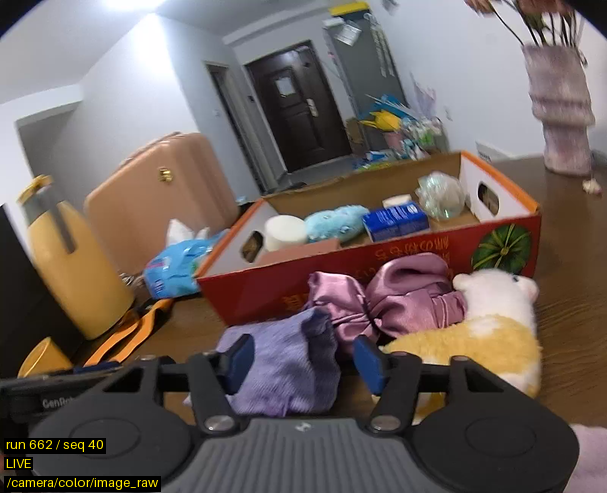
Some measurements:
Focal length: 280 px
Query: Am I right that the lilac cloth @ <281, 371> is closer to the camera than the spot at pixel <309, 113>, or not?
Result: yes
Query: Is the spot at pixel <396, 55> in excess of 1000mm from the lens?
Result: yes
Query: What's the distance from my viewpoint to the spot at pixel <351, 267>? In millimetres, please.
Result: 221
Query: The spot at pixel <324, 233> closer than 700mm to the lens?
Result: yes
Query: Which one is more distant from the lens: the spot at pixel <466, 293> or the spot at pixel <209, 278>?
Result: spot at pixel <209, 278>
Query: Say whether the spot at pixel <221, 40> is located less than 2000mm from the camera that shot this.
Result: no
